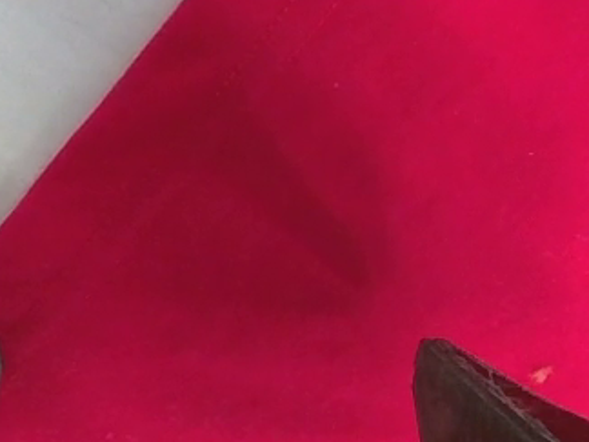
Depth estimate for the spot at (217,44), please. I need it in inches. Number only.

5.2

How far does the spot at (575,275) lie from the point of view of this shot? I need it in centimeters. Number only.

16.9

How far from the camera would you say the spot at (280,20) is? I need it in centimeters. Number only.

13.4

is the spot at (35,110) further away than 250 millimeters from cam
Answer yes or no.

No

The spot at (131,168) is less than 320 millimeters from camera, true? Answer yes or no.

Yes

